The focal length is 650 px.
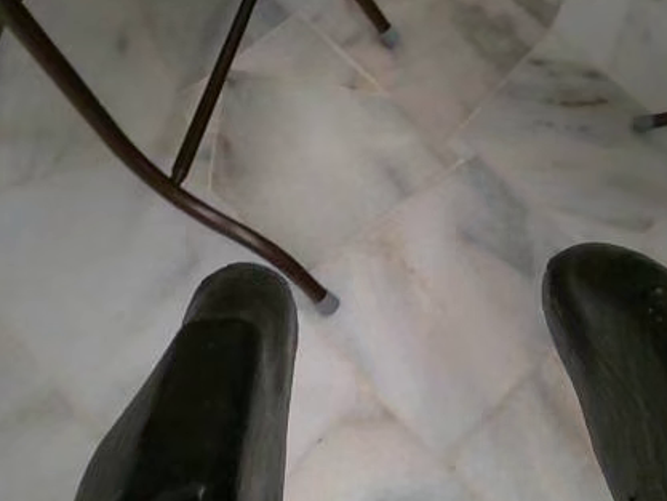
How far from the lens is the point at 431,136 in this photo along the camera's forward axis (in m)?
0.946

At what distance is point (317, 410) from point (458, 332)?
0.206 metres

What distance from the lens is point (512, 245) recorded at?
0.881 m

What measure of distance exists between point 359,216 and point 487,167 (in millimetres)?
214

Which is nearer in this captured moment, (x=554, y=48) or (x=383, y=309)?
(x=383, y=309)

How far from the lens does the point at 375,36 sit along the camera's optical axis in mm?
1023

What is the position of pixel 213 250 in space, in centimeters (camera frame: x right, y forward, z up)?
(-14.6, 80.4, 0.0)

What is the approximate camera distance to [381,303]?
810mm

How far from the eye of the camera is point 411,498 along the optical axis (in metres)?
0.703

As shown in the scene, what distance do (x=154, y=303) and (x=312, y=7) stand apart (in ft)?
1.788

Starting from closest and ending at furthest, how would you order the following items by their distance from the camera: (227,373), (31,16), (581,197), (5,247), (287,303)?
1. (227,373)
2. (287,303)
3. (31,16)
4. (5,247)
5. (581,197)

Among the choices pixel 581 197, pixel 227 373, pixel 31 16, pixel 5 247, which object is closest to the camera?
pixel 227 373

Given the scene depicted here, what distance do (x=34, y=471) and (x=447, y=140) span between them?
2.202 feet

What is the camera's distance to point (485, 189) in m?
0.916

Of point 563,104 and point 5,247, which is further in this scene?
point 563,104

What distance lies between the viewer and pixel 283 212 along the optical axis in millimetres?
849

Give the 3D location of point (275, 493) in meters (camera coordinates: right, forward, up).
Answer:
(-0.007, 0.076, -0.029)

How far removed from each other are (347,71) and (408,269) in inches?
13.05

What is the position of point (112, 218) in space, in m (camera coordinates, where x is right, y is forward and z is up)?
(-0.270, 0.810, 0.040)

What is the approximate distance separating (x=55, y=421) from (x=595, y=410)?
2.291 feet

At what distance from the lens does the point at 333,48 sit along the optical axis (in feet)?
3.270

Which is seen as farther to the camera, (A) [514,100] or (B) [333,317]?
(A) [514,100]

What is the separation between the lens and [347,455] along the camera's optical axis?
2.342ft
